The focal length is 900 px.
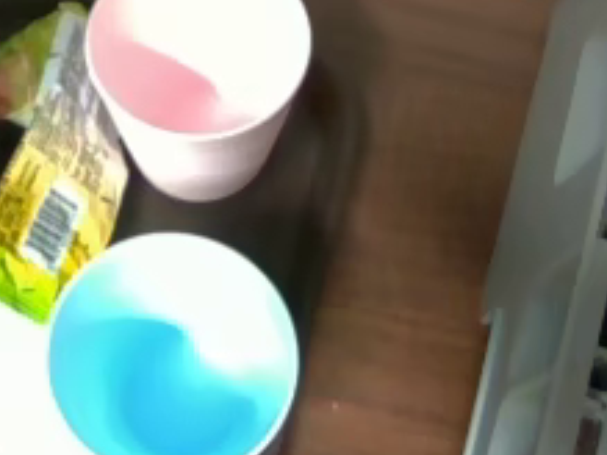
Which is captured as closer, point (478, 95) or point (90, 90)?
point (90, 90)

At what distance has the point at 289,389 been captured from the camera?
0.26m

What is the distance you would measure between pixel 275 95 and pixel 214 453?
125mm

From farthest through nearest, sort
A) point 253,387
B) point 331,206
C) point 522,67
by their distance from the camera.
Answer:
point 522,67, point 331,206, point 253,387

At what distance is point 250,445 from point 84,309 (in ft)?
0.22

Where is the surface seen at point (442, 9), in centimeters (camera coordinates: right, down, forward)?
(5.8, -9.6, 41.6)

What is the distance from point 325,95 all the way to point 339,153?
0.092ft

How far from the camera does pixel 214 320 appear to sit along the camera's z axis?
312 mm

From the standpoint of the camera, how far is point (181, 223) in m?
0.37

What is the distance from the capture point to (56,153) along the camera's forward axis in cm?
32.2

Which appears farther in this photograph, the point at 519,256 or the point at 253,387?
the point at 519,256

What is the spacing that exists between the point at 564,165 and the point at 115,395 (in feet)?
0.57

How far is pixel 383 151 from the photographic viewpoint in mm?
389

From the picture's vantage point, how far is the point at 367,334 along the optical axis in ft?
1.19

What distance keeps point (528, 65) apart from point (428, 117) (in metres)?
0.05

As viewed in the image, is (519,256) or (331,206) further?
(331,206)

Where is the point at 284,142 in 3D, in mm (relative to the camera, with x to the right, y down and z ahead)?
(-10, -36, 384)

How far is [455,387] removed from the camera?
358 millimetres

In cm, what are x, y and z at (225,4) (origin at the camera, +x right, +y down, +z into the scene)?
(-2.9, -8.1, 32.6)

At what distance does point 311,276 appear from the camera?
0.37 metres

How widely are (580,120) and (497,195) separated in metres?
0.07

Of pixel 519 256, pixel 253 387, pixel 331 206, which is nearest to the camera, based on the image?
pixel 253 387

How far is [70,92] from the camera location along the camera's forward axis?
333 millimetres
